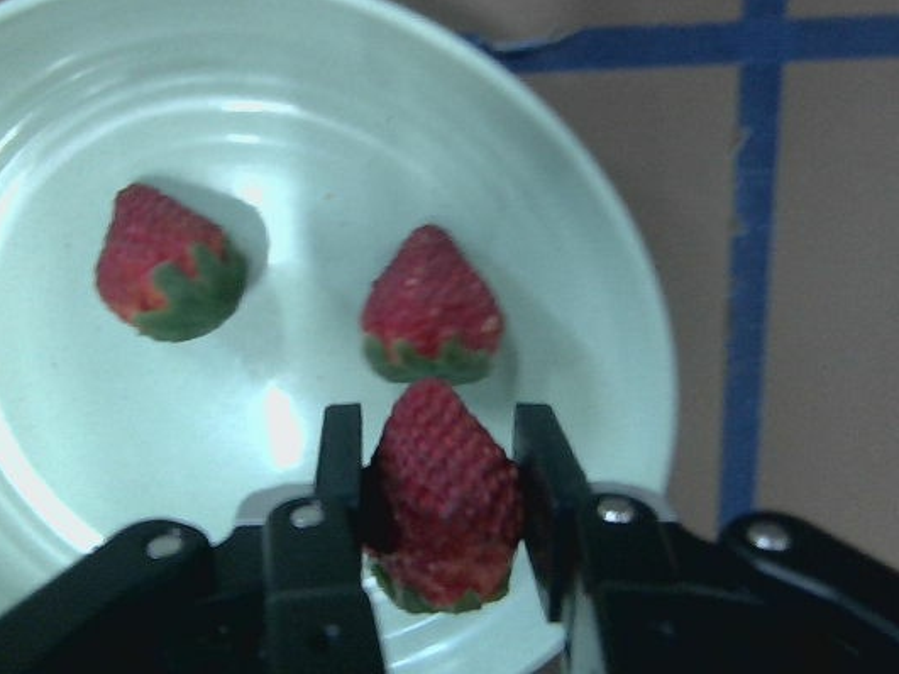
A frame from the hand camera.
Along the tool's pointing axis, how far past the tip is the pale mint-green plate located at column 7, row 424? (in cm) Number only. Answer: 4.2
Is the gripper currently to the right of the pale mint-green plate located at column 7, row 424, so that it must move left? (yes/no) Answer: Yes.
